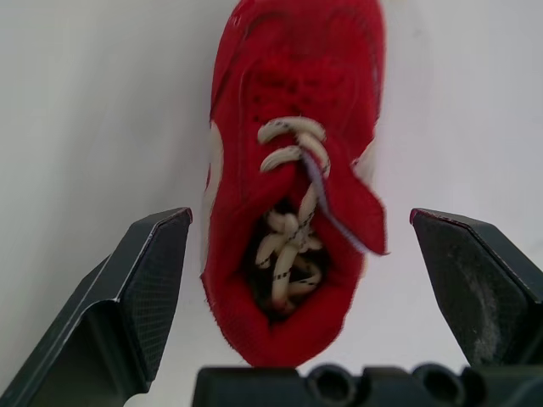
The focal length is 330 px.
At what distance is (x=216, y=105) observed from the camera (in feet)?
0.339

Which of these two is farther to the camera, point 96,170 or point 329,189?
point 96,170

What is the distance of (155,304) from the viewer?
0.240 feet

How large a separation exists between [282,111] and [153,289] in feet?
0.186

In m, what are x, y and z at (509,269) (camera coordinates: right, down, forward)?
(0.046, 0.013, 0.064)

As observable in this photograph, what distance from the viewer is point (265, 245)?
3.49 inches

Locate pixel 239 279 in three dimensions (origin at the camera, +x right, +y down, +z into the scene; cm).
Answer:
(-0.9, 2.1, 9.3)

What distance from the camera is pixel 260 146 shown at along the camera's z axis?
9.0cm

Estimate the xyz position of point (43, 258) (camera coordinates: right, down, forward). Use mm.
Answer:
(-90, 22, 128)

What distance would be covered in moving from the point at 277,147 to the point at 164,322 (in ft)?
0.171

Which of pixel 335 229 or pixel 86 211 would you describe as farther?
pixel 86 211

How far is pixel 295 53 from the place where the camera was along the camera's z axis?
0.316 feet

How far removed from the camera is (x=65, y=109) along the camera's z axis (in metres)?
0.128

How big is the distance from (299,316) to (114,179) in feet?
0.289

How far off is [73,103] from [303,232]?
10.5cm

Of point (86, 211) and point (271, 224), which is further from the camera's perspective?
point (86, 211)

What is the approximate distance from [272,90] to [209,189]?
35 millimetres

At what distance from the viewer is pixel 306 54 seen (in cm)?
9.7

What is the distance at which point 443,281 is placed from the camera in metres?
0.085

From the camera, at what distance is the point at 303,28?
0.098 m

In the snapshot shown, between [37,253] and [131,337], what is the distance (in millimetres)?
92
